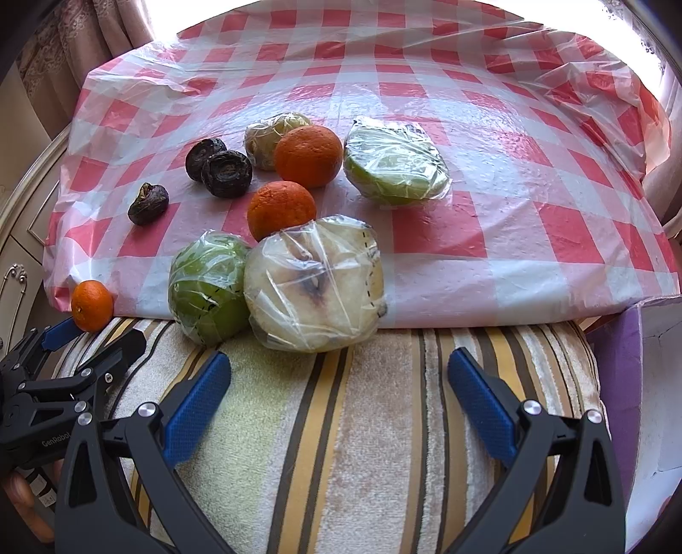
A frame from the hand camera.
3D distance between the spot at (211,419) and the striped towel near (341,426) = 5.4 cm
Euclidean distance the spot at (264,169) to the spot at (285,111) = 11.7 cm
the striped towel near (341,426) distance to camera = 9.5 cm
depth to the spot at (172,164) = 22.6 cm
